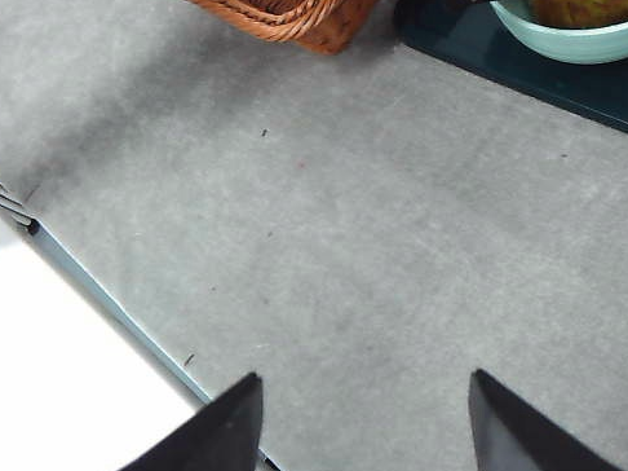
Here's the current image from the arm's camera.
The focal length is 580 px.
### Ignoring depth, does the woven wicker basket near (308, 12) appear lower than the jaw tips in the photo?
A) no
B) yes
A

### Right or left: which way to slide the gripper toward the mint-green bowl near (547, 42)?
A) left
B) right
B

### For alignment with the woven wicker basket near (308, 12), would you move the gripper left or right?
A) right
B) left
B

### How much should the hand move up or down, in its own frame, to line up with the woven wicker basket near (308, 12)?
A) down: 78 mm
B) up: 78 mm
B

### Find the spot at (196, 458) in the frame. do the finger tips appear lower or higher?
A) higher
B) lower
A

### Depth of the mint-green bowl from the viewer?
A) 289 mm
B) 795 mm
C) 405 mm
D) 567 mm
A

